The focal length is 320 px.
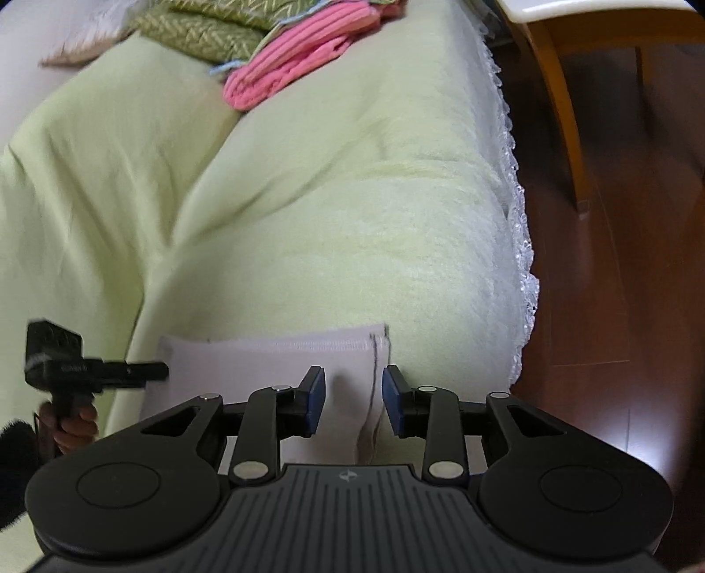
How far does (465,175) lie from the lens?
249 millimetres

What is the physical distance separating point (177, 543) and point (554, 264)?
26.31 inches

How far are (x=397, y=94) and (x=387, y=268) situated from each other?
238mm

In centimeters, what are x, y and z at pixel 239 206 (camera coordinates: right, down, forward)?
(-16.0, -13.4, 45.1)

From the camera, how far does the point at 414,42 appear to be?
1.232 ft

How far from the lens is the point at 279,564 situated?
0.04 m

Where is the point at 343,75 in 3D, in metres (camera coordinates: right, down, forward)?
(-0.008, -0.356, 0.440)

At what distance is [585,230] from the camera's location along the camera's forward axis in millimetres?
521

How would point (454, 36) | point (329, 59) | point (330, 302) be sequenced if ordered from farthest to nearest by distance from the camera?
1. point (329, 59)
2. point (454, 36)
3. point (330, 302)

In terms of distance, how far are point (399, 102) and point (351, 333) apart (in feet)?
0.88

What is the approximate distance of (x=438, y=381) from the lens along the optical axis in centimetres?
17.1

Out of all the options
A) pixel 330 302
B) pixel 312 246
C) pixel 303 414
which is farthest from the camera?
pixel 312 246

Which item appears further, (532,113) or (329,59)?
(532,113)

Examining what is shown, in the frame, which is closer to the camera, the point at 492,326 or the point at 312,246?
the point at 492,326

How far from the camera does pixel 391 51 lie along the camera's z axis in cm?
38.9

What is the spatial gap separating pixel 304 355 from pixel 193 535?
163 millimetres

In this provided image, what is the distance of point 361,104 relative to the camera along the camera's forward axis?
35.9cm

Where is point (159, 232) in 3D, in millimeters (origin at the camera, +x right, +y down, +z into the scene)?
(-385, -135, 587)

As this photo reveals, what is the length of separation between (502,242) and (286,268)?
0.601 feet

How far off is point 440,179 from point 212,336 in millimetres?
264

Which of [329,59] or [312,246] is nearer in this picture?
[312,246]

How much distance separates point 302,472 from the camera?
0.186 feet

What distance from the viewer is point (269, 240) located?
0.34 m
